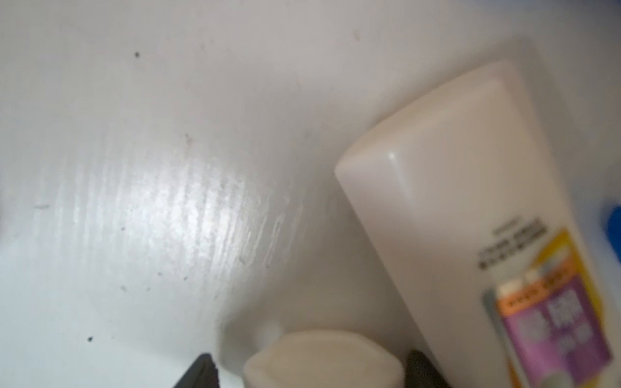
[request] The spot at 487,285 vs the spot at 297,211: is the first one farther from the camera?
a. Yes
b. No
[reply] b
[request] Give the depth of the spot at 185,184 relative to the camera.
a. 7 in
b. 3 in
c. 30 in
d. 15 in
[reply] b
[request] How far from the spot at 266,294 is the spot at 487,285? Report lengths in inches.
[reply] 2 in.
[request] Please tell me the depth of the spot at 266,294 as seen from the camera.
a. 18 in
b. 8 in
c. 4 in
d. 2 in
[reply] c
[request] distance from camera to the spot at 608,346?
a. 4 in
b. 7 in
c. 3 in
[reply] c
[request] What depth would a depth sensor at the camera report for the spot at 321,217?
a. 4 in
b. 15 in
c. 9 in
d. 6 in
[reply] a
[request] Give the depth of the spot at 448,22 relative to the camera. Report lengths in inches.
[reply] 3 in.
